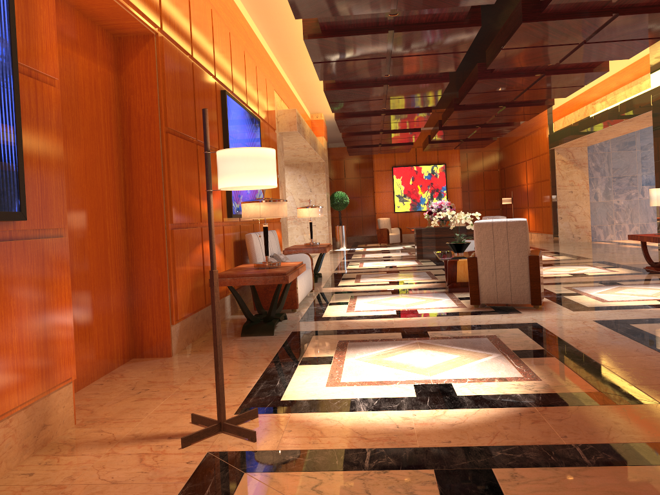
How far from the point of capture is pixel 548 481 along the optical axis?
2.23 meters

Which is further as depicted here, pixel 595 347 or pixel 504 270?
pixel 504 270

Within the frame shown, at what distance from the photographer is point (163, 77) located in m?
4.72

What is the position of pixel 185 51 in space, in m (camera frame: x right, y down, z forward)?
(-1.35, -1.61, 5.32)

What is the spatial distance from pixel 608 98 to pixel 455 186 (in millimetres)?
8900

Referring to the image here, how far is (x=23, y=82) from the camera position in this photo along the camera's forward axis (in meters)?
2.76

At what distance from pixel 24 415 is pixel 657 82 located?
1105cm

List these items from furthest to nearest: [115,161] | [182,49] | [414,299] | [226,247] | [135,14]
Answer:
[414,299] > [226,247] > [182,49] > [115,161] > [135,14]

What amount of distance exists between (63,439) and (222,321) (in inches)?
131

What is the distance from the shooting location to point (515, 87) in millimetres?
10491

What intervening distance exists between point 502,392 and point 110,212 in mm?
3107

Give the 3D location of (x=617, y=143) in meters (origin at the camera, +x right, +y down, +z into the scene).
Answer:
(8.25, -2.33, 16.41)

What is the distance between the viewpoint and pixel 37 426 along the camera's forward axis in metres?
2.81

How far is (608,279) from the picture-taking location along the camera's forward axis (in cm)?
807

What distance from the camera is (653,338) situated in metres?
4.47

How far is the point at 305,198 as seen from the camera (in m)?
17.0

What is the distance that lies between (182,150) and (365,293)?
3726 mm

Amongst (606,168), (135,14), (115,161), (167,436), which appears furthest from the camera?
(606,168)

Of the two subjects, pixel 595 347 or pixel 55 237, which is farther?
pixel 595 347

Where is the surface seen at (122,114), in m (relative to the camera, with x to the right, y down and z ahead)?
(-1.69, -0.90, 4.67)

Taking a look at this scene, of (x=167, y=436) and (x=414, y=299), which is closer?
(x=167, y=436)

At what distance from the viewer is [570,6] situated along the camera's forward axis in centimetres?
661

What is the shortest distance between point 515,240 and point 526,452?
12.2 feet
